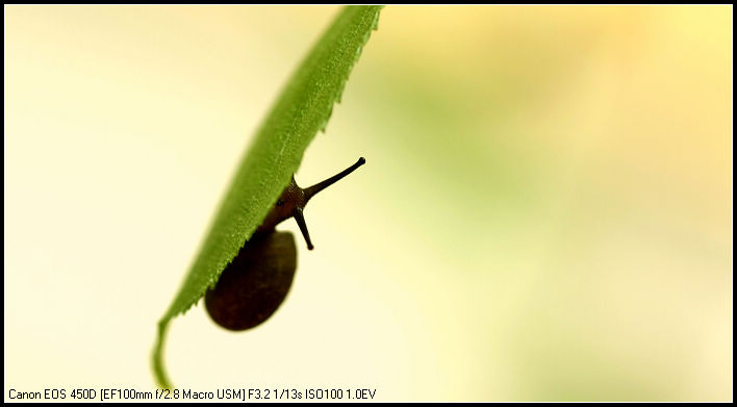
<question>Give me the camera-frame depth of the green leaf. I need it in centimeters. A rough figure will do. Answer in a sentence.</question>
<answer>The camera sees the green leaf at a depth of 11 cm.</answer>
